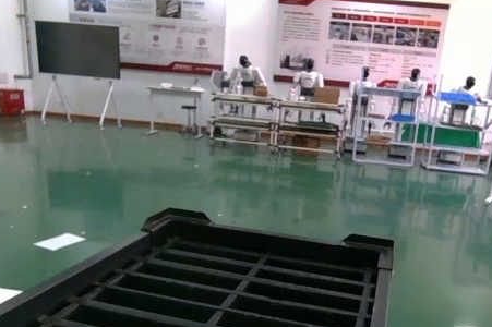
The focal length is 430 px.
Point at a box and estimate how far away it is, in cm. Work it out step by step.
Position in the image: (9, 97)
Edge pixels: (10, 88), (10, 116)
Span in the image = 116 - 88 = 28 px
True span ≈ 39.6 cm
Depth = focal length × true span / span in the image = 430 × 39.6 / 28 = 608.1 cm
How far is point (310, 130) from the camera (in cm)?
589.7
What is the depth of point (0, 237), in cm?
265.1
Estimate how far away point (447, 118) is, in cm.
589.6
